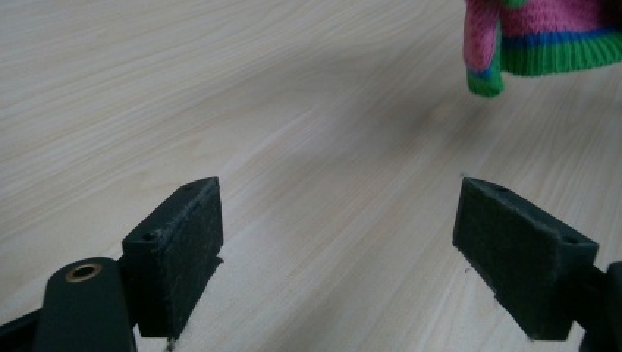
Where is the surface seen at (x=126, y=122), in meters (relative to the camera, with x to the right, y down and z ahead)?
(-0.125, -0.036, 0.214)

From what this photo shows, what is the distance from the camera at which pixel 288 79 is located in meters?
0.27

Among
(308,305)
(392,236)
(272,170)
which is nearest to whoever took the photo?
(308,305)

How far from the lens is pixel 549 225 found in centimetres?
6.7

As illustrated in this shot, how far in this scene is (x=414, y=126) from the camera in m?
0.24

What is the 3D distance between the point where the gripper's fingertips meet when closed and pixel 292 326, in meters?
0.07

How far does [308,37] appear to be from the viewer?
31.2 cm

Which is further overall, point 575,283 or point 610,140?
point 610,140

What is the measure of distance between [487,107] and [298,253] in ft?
0.69

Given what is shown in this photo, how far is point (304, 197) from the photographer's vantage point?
0.630 feet

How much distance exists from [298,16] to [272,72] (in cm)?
11.0

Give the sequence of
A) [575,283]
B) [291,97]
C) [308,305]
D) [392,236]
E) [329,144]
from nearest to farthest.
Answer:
1. [575,283]
2. [308,305]
3. [392,236]
4. [329,144]
5. [291,97]

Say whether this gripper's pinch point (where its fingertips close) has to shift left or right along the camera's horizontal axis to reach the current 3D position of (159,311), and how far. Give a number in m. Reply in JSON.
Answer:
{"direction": "left", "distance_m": 0.043}

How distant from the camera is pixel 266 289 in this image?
0.15 m

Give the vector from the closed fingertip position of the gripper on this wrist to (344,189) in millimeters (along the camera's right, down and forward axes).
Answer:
(11, 1, 85)

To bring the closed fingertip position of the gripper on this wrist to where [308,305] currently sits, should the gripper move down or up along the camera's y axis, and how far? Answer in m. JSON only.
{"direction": "down", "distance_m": 0.055}

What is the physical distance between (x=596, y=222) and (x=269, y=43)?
287 mm

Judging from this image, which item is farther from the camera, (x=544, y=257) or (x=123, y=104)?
(x=123, y=104)

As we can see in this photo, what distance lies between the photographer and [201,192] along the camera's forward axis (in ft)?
0.28

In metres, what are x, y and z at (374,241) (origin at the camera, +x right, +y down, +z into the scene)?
(0.036, 0.036, 0.178)

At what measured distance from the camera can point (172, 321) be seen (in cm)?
7.0

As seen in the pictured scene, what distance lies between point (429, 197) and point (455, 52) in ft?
0.66

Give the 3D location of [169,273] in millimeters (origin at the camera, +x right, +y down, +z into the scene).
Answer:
(-30, 21, 68)

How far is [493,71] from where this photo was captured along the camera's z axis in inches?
6.66

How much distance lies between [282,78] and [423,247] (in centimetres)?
17.2

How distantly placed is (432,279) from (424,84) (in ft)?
0.60

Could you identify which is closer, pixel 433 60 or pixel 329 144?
pixel 329 144
